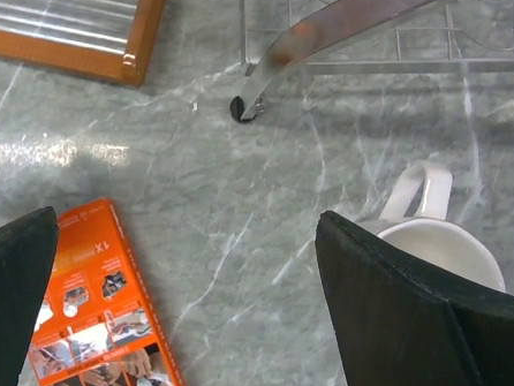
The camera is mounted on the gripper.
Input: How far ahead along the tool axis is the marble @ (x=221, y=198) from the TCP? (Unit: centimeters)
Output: Roughly 13.4cm.
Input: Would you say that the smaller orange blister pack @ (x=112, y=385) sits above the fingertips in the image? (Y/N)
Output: N.
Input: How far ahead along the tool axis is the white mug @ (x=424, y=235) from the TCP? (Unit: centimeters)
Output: Roughly 5.4cm.
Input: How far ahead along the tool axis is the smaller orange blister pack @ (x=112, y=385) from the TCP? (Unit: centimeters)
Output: Roughly 0.7cm.
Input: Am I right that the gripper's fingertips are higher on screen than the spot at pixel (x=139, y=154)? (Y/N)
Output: N.
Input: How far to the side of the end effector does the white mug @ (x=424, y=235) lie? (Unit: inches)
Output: Approximately 5.3in to the right.
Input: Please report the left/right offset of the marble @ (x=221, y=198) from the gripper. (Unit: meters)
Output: 0.023m to the right, roughly.
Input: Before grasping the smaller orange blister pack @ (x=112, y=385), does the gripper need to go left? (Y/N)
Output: Y.
